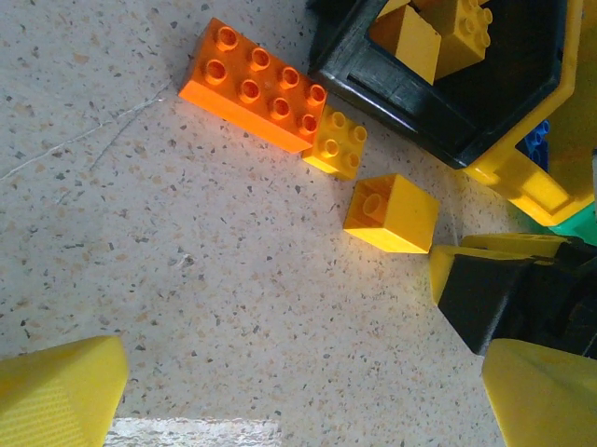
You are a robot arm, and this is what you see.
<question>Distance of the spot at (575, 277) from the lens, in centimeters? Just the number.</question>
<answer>16.5</answer>
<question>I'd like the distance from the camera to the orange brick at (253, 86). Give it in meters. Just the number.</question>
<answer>0.157</answer>
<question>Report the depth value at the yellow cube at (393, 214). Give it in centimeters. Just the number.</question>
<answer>18.6</answer>
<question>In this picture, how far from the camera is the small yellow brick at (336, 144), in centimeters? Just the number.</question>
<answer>19.0</answer>
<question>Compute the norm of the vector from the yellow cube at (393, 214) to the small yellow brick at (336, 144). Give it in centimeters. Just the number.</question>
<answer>4.7</answer>
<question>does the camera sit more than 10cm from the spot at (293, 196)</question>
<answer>yes</answer>
